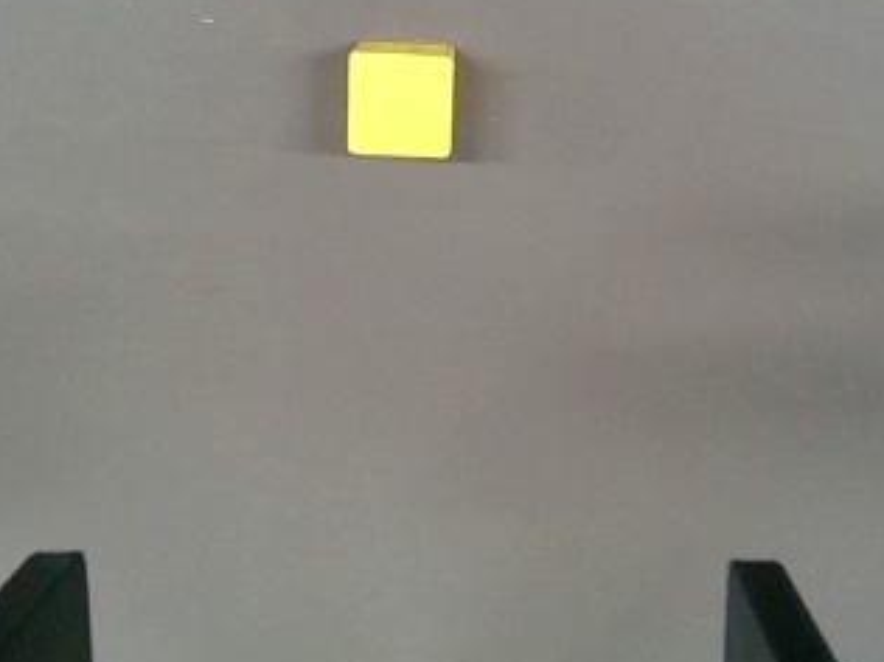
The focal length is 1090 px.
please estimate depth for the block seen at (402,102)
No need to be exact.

Measured from the camera, the block seen at (402,102) is 52 centimetres away.

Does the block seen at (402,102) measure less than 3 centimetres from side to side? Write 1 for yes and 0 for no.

0

